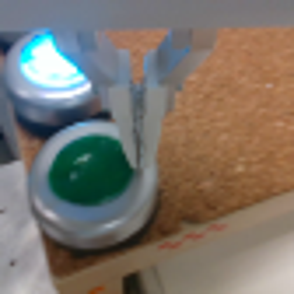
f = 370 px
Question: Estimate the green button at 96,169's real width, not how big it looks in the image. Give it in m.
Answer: 0.039 m.

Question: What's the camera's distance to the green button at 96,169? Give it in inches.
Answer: 7.0 in.

